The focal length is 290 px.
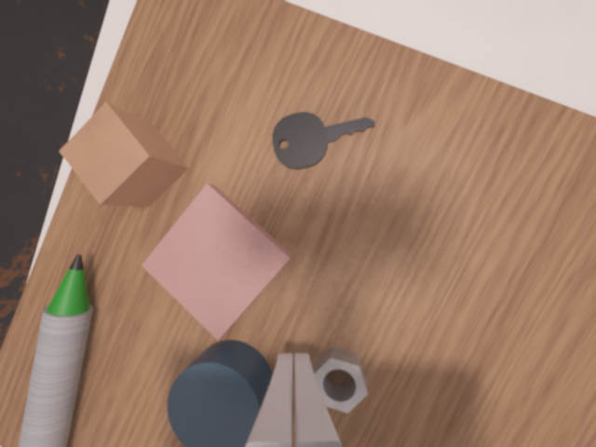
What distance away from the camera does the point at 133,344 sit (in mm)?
137

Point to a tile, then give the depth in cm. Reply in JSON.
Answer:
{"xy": [216, 260], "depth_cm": 12.1}

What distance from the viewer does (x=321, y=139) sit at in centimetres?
11.8

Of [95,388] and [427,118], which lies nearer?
[427,118]

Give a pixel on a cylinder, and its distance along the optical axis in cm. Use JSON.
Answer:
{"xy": [219, 396], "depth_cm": 10.8}

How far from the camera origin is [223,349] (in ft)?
0.39

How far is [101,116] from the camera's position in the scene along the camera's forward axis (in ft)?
0.35

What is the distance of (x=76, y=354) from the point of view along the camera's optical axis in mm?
130

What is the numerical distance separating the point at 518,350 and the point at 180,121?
169mm

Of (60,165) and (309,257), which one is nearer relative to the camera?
(309,257)

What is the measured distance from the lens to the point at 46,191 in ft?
1.62

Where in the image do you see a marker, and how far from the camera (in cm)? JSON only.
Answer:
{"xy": [58, 362], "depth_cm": 12.5}

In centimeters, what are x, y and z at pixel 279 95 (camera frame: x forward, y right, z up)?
(12.3, -0.8, 5.5)

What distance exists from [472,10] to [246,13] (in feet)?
0.30

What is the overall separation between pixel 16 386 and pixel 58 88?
487 millimetres

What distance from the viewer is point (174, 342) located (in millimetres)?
133

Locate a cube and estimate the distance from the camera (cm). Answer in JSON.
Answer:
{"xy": [122, 158], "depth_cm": 10.6}

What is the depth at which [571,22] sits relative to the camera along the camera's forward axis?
0.11 meters

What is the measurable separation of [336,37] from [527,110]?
0.08 m

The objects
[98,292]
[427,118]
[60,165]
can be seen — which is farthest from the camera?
[60,165]

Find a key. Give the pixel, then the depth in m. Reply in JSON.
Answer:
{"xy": [310, 138], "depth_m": 0.119}

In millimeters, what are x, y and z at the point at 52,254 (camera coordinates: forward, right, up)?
(143, -122, -15)

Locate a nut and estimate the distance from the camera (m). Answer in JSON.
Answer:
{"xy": [341, 393], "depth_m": 0.117}
